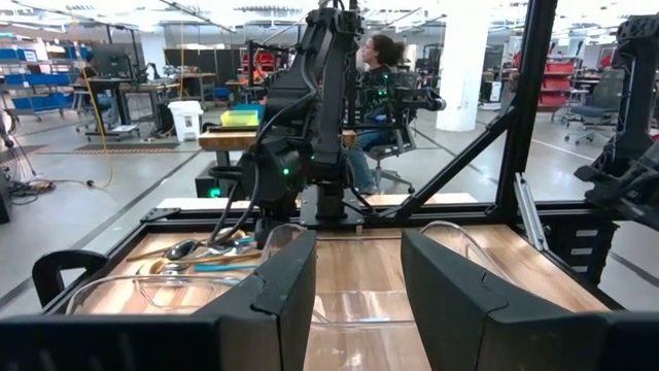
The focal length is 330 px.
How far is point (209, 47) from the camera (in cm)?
493.2
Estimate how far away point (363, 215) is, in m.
0.676
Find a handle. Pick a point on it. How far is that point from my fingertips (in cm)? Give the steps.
Where the fingertips would meet: at (362, 246), depth ≈ 11.0 cm
Handle: at (56, 262), depth ≈ 49.3 cm
Ahead = object depth − fingertip depth = 49.3 − 11.0 = 38.3 cm
Right of the fingertips ≈ -42.2 cm
Down from the fingertips ≈ 9.2 cm
Distance = √(ahead² + right² + down²) = √(38.3² + (-42.2)² + 9.2²) = 57.7 cm
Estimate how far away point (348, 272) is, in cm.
53.2
